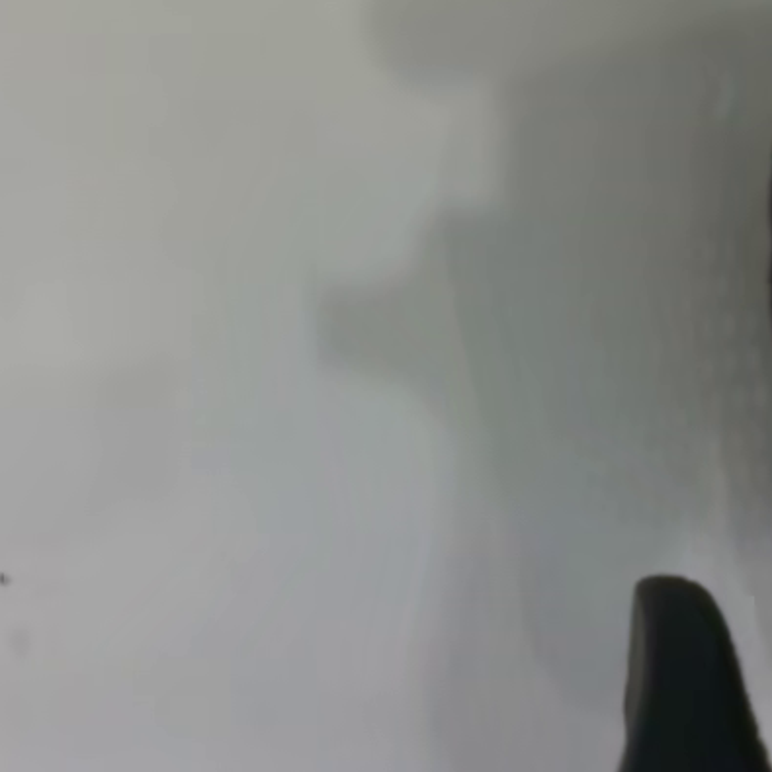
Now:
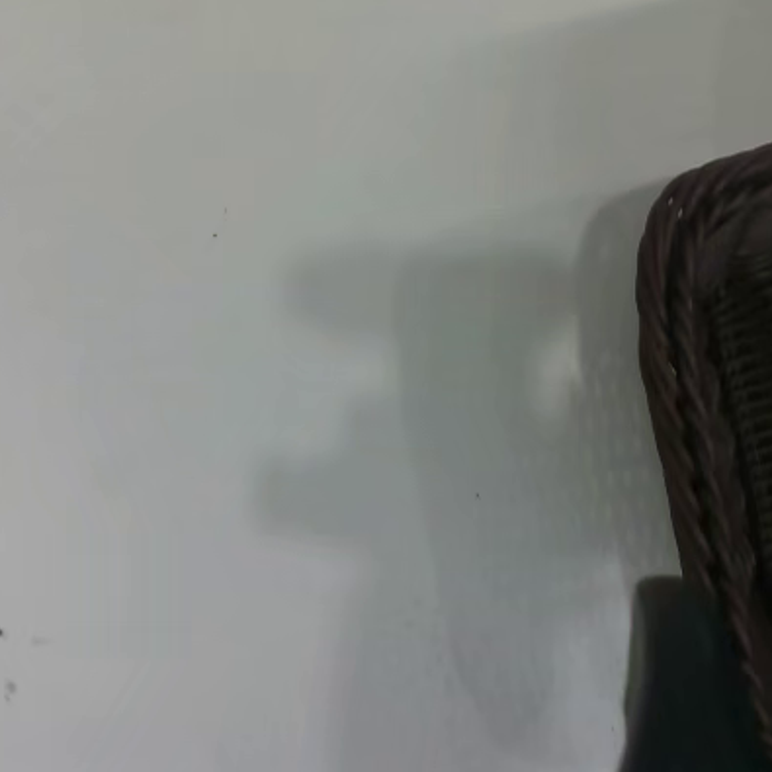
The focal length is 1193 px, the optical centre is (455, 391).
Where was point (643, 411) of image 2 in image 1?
[766, 316]
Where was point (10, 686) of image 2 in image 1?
[13, 636]
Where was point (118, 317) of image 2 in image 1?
[106, 204]
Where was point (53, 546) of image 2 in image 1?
[49, 479]
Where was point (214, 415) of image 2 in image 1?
[229, 324]
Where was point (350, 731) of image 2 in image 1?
[404, 692]
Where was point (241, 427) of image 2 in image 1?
[263, 338]
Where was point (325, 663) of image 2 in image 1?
[373, 616]
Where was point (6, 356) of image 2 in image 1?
out of view
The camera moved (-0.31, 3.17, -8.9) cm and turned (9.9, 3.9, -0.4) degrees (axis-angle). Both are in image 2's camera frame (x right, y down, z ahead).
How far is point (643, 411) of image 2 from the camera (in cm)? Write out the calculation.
In image 1: (766, 316)
Lens distortion: small
Corrected for the turn = (766, 316) rotated by (-9.9, -3.9, 0.4) degrees = (681, 524)
Shift in y = 524 - 411 = 113 px
Pixels from centre = 524 - 391 = 133 px
Depth = (focal length * move down - pixels from centre * move ahead) / shift = (1193 * 3.17 - 133 * (-8.9)) / 113 = (3781.81 - (-1183.7)) / 113 = 4965.51 / 113 = 43.9 cm
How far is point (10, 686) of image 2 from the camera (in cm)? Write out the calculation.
In image 1: (13, 636)
Lens distortion: small
Corrected for the turn = (13, 636) rotated by (-9.9, -3.9, 0.4) degrees = (-112, 868)
Shift in y = 868 - 686 = 182 px
Pixels from centre = 868 - 391 = 477 px
Depth = (focal length * move down - pixels from centre * move ahead) / shift = (1193 * 3.17 - 477 * (-8.9)) / 182 = (3781.81 - (-4245.3)) / 182 = 8027.11 / 182 = 44.1 cm
